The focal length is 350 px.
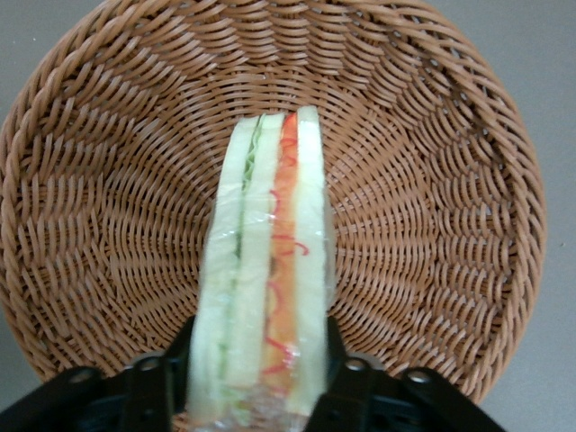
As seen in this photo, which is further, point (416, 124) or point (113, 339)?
point (113, 339)

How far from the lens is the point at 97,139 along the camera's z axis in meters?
0.202

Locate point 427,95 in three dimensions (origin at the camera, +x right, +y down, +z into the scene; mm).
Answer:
(73, -66, 184)

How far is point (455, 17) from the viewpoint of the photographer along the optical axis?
215mm

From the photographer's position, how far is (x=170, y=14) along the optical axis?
0.544ft

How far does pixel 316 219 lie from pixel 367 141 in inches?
3.32

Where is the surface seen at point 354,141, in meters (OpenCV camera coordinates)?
(0.039, -0.049, 0.214)

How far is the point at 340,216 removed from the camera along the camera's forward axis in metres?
0.223

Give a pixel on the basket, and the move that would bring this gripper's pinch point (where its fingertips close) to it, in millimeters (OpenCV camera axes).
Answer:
[432,225], offset (103, -49, 59)

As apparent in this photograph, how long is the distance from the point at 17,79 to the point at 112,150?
78 millimetres

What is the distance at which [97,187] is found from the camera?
0.713 feet

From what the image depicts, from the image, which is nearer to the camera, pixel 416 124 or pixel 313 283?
pixel 313 283

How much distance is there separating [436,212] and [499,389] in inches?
5.97

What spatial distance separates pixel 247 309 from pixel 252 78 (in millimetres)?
137

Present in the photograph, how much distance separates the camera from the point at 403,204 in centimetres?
22.2

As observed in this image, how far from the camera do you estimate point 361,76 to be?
0.199 m

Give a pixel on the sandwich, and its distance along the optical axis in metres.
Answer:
[265,270], 0.146 metres

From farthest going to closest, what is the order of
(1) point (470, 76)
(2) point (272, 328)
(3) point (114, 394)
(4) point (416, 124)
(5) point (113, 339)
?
(5) point (113, 339) → (4) point (416, 124) → (1) point (470, 76) → (2) point (272, 328) → (3) point (114, 394)

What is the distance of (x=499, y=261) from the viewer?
192 millimetres
